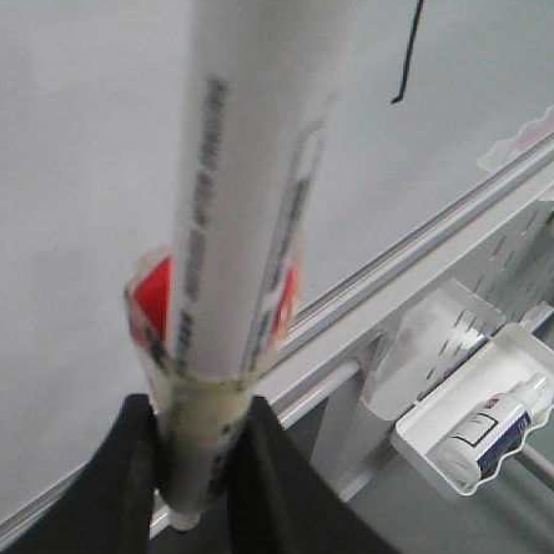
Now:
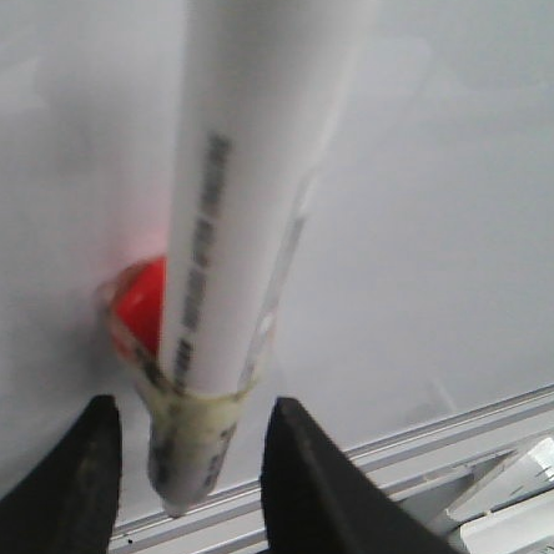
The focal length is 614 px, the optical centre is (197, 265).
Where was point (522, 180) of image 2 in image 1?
[159, 57]
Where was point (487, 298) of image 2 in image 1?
hidden
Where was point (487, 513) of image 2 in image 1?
[415, 403]
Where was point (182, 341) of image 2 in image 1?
moved
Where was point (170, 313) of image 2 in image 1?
moved
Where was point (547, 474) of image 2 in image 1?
[451, 349]
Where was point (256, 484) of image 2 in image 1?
hidden
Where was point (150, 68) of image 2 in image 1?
out of view
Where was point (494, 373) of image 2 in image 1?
[301, 265]
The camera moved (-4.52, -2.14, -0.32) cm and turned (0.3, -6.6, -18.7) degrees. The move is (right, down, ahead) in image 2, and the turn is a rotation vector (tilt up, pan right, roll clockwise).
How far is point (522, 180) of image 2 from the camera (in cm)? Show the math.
In image 1: (159, 57)
Lens distortion: small
Corrected for the turn = (159, 57) rotated by (-0.3, 6.6, 18.7) degrees = (297, 70)
Parallax in x = 297 - 522 = -225 px
Pixels from centre = 297 - 197 = 100 px
Depth = (focal length * move right - pixels from centre * move ahead) / parallax = (614 * (-4.52) - 100 * (-0.32)) / (-225) = (-2775.28 - (-32)) / (-225) = -2743.28 / (-225) = 12.2 cm
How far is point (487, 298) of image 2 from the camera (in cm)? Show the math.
In image 1: hidden, so can't triangulate
Depth: about 16.5 cm
